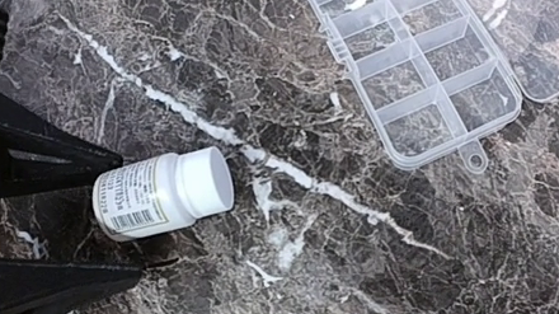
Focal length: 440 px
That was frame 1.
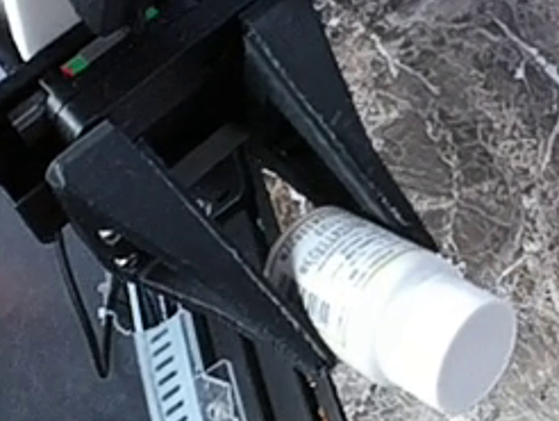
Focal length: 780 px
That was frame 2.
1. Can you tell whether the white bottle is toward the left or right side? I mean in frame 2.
Right
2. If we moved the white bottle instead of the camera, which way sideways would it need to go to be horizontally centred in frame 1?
Right
